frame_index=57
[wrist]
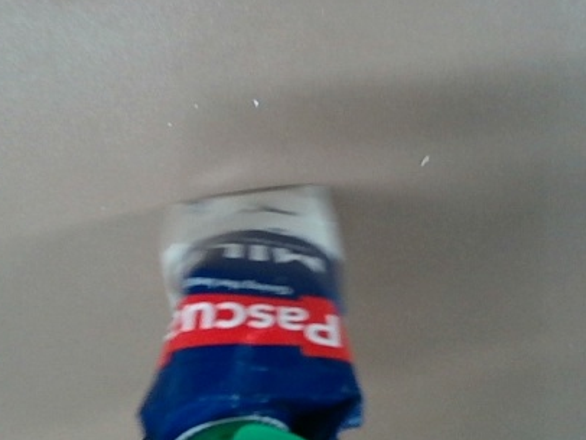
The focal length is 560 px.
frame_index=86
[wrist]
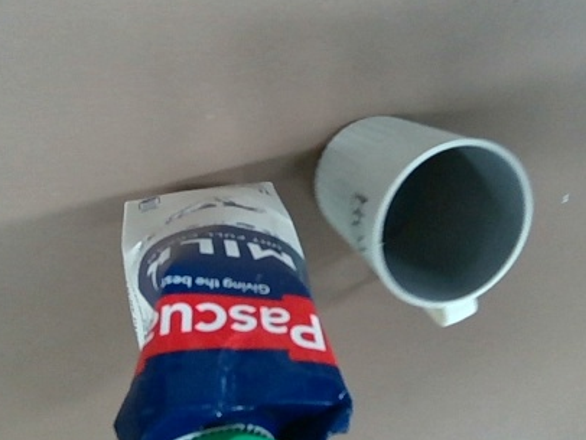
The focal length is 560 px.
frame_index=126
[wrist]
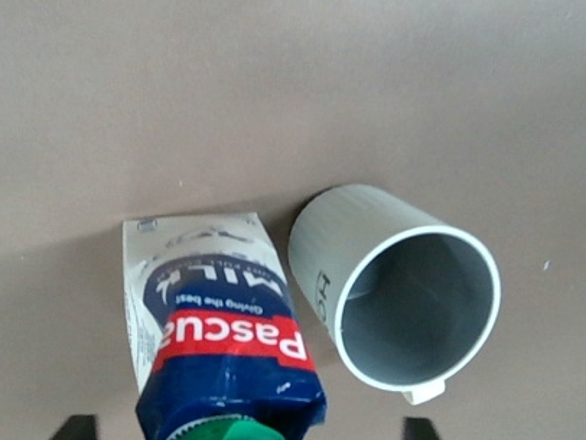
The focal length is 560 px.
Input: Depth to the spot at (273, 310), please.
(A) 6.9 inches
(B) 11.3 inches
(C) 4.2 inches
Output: A
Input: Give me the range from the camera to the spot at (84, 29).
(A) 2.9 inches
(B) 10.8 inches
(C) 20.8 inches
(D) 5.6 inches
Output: B
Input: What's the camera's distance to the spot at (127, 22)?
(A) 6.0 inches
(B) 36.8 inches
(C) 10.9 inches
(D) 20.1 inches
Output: C
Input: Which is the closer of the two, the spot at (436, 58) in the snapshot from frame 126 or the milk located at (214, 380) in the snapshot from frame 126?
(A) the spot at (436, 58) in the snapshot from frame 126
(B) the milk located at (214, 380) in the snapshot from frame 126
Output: B
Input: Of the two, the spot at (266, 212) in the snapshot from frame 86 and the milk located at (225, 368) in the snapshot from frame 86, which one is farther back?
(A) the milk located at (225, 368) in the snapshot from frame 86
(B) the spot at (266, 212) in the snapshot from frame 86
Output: B
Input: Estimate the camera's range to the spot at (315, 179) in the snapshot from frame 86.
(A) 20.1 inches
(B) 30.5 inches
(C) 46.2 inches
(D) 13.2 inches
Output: D
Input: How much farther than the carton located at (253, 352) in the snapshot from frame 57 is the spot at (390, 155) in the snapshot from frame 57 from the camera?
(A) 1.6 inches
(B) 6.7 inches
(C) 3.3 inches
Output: B
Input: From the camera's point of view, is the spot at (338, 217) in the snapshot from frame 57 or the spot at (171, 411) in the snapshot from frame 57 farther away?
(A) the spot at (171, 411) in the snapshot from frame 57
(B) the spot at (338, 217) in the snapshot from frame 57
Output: B
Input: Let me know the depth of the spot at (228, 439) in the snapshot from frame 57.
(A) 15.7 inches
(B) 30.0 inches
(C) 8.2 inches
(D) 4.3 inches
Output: D
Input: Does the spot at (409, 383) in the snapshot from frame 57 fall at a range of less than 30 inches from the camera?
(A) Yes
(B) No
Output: A
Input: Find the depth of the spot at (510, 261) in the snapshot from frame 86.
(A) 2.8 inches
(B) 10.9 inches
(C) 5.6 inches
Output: B
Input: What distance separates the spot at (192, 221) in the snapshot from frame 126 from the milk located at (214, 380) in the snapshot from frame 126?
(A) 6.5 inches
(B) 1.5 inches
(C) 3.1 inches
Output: A
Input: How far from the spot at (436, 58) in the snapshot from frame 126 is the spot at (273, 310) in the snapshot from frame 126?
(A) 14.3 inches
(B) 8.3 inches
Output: B
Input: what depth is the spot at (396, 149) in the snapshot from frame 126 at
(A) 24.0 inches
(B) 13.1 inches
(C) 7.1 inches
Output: B
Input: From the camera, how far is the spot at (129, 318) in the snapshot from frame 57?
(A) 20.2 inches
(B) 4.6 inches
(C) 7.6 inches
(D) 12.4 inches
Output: D
